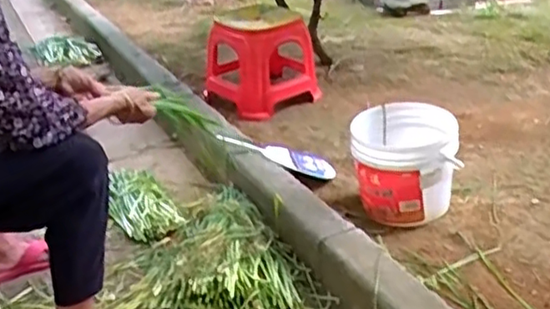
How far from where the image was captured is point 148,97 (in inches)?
44.70

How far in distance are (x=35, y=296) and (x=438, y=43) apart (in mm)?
1815

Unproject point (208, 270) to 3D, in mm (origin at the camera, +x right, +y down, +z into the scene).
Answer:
(-131, 227, 1293)

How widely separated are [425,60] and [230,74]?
746mm

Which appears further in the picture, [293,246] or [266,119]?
[266,119]

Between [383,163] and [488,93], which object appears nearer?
[383,163]

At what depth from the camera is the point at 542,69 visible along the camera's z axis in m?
2.36

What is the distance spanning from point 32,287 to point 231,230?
442 mm

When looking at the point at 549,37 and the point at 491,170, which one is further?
the point at 549,37

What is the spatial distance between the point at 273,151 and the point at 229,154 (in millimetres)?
152

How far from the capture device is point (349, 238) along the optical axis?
1.28m

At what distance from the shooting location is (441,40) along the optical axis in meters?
2.59

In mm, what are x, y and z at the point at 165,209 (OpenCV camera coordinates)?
(-256, 128, 1538)

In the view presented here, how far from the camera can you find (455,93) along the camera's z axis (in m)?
2.18

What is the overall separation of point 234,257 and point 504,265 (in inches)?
21.21

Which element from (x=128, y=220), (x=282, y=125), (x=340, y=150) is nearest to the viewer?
(x=128, y=220)

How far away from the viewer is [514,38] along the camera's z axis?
2.58m

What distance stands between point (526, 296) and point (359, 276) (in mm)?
327

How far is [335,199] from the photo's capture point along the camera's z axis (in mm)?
1582

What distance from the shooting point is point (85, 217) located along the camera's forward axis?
1014 mm

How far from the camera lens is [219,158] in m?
1.56

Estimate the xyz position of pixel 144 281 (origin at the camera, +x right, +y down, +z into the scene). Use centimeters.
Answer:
(-26.7, 26.1, 134.7)

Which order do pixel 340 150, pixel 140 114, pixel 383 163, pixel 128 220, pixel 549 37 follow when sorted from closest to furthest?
pixel 140 114 < pixel 383 163 < pixel 128 220 < pixel 340 150 < pixel 549 37
